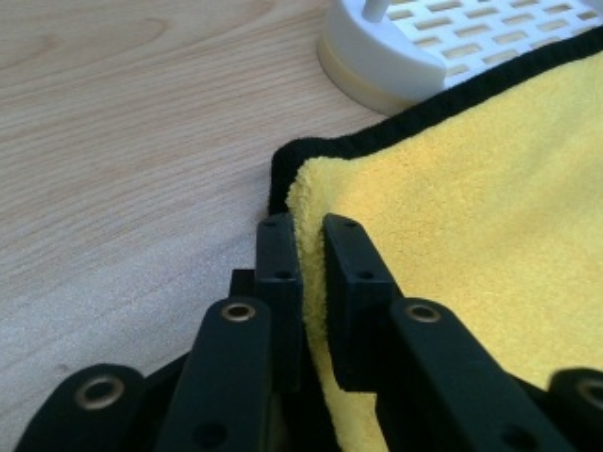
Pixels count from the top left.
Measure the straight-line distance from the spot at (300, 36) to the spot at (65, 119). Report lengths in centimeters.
10.1
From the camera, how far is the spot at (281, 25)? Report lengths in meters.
0.174
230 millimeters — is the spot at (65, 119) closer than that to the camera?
Yes.
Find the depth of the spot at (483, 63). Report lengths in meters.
0.171
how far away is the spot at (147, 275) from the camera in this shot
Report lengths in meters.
0.105
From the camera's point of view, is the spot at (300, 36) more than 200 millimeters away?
No.
